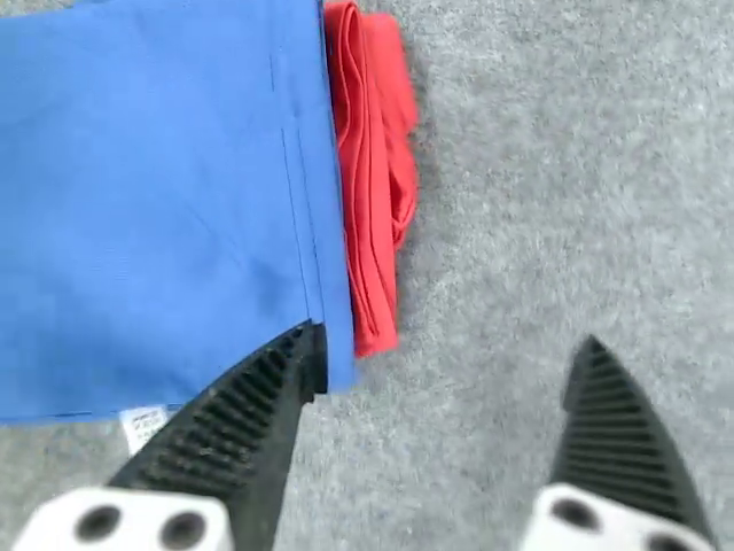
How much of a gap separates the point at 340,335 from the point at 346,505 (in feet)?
0.28

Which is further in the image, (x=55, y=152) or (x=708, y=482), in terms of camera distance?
(x=708, y=482)

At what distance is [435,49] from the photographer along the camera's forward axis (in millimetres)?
239

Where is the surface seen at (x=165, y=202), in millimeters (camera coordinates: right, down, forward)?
(-75, -25, 201)

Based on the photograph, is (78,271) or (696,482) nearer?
(78,271)

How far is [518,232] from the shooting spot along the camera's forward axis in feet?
0.79

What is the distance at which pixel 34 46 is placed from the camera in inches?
7.95

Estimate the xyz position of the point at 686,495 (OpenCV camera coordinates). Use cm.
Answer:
(5.2, 3.6, 8.2)

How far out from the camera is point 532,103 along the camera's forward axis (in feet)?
0.79

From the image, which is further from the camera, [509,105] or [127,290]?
[509,105]

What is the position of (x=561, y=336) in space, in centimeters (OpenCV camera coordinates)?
(9.3, 3.2, 24.2)

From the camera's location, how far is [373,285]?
20.1 centimetres

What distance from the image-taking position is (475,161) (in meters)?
0.24

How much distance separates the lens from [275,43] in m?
0.19

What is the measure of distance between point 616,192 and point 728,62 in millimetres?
85

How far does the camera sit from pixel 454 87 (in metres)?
0.24

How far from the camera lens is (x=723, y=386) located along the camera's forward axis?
0.25 metres

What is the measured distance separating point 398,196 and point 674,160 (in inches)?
5.52

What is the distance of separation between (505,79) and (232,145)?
0.424 ft

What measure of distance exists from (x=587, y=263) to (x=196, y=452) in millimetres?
207

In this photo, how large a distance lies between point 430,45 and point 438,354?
14.1 centimetres
